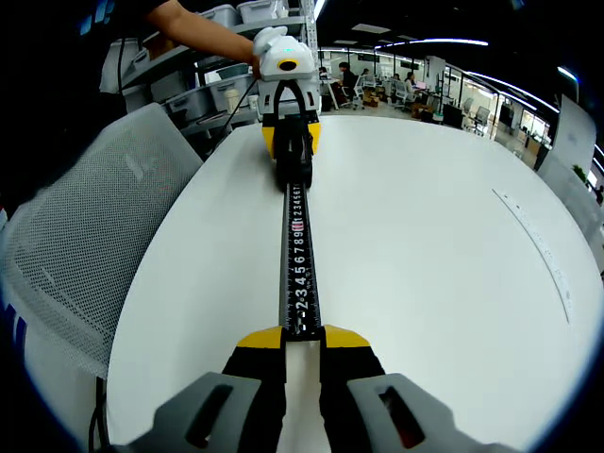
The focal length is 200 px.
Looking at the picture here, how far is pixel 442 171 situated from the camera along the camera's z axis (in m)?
0.293

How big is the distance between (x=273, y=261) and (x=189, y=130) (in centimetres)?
120.1

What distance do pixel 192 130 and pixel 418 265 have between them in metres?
1.282

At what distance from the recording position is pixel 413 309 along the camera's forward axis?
0.138 metres

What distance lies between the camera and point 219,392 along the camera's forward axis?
47mm

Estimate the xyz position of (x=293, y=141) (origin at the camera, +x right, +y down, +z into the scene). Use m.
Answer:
(-0.015, -0.114, 0.226)

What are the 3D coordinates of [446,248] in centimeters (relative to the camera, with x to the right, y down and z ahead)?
(15.1, 1.6, 17.6)

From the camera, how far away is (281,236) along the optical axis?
0.201m

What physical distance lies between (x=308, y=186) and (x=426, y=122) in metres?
4.518

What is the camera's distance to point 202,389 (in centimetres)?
4.6

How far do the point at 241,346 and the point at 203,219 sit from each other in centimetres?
20.0

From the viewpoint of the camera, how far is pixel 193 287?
0.541ft

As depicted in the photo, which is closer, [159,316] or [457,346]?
[457,346]

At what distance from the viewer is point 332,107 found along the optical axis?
3.642 m

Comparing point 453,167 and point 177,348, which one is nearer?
point 177,348

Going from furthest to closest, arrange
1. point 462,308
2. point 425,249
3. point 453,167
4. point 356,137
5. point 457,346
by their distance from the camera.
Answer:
point 356,137
point 453,167
point 425,249
point 462,308
point 457,346

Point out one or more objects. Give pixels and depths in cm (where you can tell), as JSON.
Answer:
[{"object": "blade", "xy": [298, 273], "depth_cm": 14.8}, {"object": "case", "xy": [293, 142], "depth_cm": 22.7}, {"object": "mesh chair", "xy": [86, 227]}]

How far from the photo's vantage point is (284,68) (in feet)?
0.663
